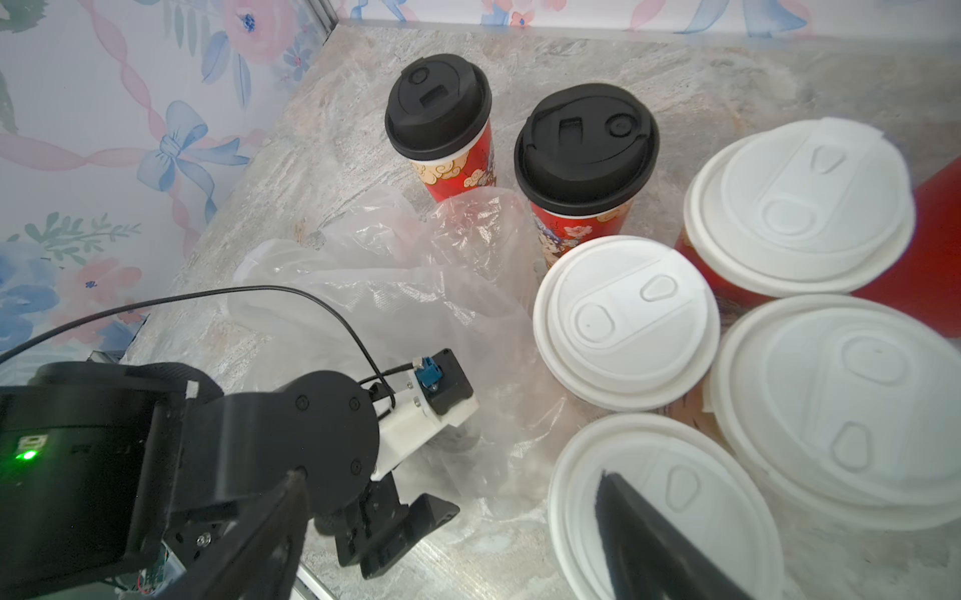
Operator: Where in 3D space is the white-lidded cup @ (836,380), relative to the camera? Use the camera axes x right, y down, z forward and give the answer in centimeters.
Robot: [15.4, 3.0, 13.7]
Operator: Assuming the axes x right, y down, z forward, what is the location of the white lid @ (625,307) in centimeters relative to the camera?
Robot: [8.4, 0.3, 17.0]
